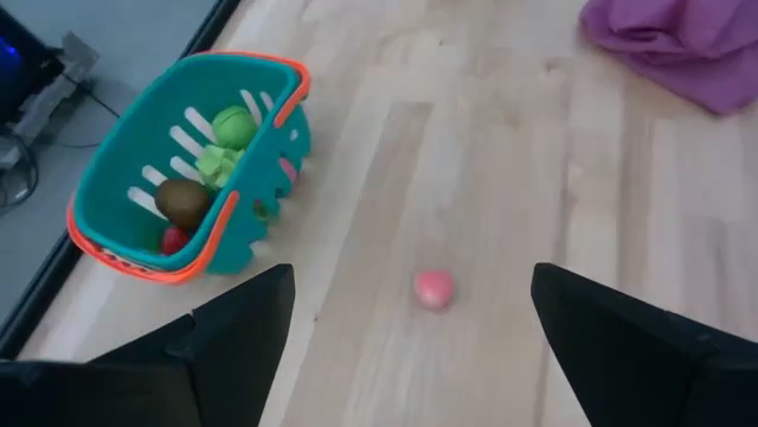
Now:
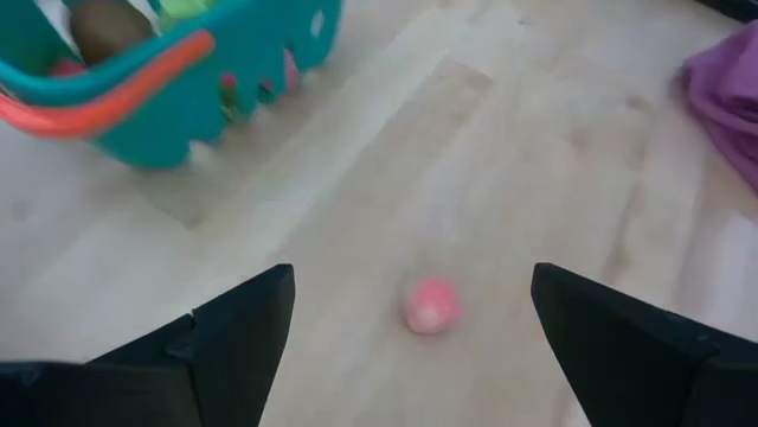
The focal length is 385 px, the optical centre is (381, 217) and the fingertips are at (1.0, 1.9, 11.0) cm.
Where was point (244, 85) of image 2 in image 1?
[266, 198]
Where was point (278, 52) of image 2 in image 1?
[278, 166]
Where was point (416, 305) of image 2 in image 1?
[422, 292]
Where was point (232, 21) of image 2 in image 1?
[245, 174]
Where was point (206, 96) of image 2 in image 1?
[248, 218]
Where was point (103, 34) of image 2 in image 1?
[181, 207]
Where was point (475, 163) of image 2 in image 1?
[438, 173]
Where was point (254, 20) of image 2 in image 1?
[255, 165]
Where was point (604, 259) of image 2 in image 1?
[556, 204]
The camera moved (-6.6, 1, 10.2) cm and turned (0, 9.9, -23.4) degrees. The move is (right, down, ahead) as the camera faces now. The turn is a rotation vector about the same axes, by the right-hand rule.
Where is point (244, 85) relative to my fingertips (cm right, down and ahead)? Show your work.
Match in image 1: (266, 198)
Lens distortion: small
With the camera's turn undone = (266, 198) rotated by (0, -9.9, 23.4) degrees = (209, 136)
Parallax in y = 136 - 85 = 51 px
Pixels from centre = 136 - 217 = -81 px
Depth = (focal length · move down - pixels from centre · move ahead) / parallax = (385 · 1 - (-81) · 10.2) / 51 = (385 - (-826.2)) / 51 = 1211.2 / 51 = 23.7 cm
Right of the camera = (x - centre x) · depth / focal length = (244 - 381) · 23.7 / 385 = -8.4 cm
Down from the camera = (y - centre y) · depth / focal length = (85 - 217) · 23.7 / 385 = -8.1 cm
Offset = (right, down, depth) - fingertips = (-8.4, -8.1, 23.7) - (1.0, 1.9, 11.0) = (-9.4, -10.0, 12.7) cm
If I closed now, would that point be between the fingertips? no
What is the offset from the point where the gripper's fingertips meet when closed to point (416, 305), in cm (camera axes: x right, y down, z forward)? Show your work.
Match in image 1: (422, 292)
Lens distortion: small
With the camera's turn undone = (422, 292) rotated by (0, -9.9, 23.4) degrees = (324, 289)
Parallax in x = 324 - 416 = -92 px
Pixels from centre = 324 - 381 = -57 px
Depth = (focal length · move right - pixels from centre · move ahead) / parallax = (385 · (-6.6) - (-57) · 10.2) / (-92) = (-2541 - (-581.4)) / (-92) = -1959.6 / (-92) = 21.3 cm
Right of the camera = (x - centre x) · depth / focal length = (416 - 381) · 21.3 / 385 = 1.9 cm
Down from the camera = (y - centre y) · depth / focal length = (305 - 217) · 21.3 / 385 = 4.9 cm
Offset = (right, down, depth) - fingertips = (1.9, 4.9, 21.3) - (1.0, 1.9, 11.0) = (0.9, 3.0, 10.3) cm
If I closed now, would that point be between the fingertips? no
